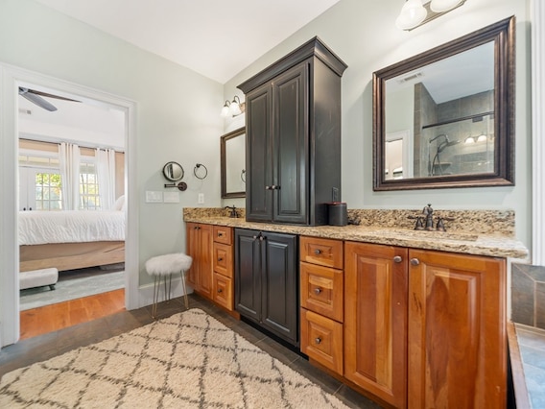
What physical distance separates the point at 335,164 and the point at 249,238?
3.03ft

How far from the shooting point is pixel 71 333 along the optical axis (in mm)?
1865

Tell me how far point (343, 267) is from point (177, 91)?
2729 millimetres

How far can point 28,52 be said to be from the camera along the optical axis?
184 centimetres

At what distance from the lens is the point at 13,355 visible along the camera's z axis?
1.60 meters

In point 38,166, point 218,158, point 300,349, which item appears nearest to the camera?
point 300,349

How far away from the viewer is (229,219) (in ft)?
8.22

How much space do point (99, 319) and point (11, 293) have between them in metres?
0.67

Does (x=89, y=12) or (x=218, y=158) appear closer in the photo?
(x=89, y=12)

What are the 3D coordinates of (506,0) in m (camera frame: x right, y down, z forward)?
(1.26, -1.10, 1.22)

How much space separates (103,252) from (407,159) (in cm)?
428

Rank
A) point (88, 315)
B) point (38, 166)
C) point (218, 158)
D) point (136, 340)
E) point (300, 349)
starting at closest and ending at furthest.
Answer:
point (300, 349), point (136, 340), point (88, 315), point (218, 158), point (38, 166)

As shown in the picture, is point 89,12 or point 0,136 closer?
point 0,136

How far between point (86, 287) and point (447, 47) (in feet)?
14.1

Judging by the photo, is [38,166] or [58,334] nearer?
[58,334]

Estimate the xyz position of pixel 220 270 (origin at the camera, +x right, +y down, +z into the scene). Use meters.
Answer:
(-0.50, 0.63, 2.14)

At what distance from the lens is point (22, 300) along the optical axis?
2.48 m

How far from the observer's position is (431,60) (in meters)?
1.46

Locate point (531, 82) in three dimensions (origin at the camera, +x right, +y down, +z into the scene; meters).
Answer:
(1.31, -0.62, 1.15)

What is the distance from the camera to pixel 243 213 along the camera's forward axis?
2.82 metres

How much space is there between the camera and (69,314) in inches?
86.1

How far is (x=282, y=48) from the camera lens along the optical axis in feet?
7.94

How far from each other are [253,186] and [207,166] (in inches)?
43.9
